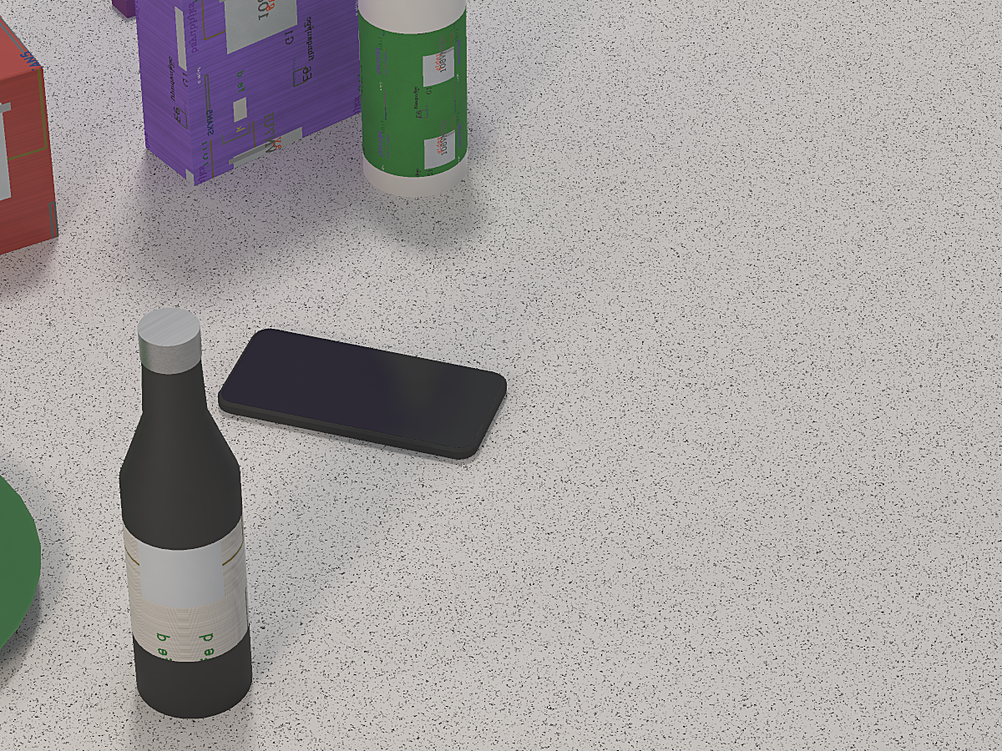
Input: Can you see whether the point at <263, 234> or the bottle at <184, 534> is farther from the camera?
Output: the point at <263, 234>
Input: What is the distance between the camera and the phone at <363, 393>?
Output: approx. 2.10m
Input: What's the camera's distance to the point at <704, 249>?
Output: approx. 2.21m
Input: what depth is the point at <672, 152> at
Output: approx. 2.29m
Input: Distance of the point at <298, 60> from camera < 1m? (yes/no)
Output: no
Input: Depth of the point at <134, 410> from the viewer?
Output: approx. 2.10m
